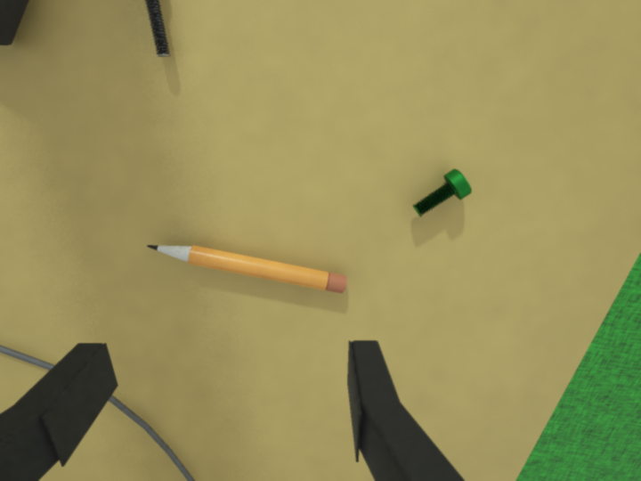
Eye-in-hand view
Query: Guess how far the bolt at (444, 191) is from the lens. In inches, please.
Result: 7.1 in
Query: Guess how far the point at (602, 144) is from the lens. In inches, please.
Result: 7.2 in
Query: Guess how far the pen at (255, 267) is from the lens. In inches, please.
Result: 7.6 in
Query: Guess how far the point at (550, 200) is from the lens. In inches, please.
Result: 7.6 in
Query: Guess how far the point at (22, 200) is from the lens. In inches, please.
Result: 7.4 in
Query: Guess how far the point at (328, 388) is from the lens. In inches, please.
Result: 9.4 in
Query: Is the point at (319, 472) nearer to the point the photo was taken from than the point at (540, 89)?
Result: no
